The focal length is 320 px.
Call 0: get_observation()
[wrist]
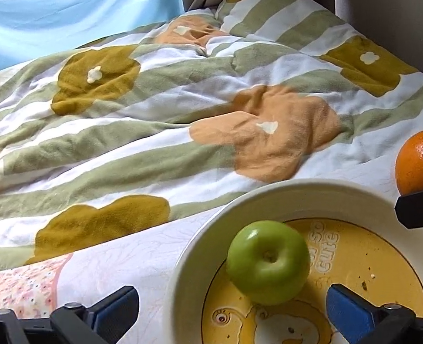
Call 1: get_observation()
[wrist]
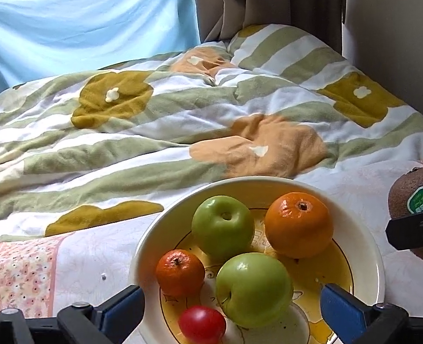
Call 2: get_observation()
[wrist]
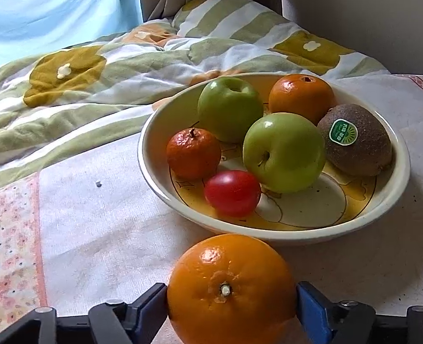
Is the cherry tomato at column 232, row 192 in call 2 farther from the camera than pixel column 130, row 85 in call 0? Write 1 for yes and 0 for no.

0

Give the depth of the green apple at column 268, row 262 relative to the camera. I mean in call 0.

about 18 centimeters

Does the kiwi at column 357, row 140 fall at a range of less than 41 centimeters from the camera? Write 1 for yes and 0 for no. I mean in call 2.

1

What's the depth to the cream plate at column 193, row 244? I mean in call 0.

about 21 centimeters

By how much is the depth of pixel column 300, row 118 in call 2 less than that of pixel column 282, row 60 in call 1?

77 centimeters

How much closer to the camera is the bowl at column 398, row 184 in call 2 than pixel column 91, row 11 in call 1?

103 centimeters

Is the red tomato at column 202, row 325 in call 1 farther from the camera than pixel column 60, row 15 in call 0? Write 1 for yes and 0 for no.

0

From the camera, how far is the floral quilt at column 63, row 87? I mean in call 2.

about 78 centimeters

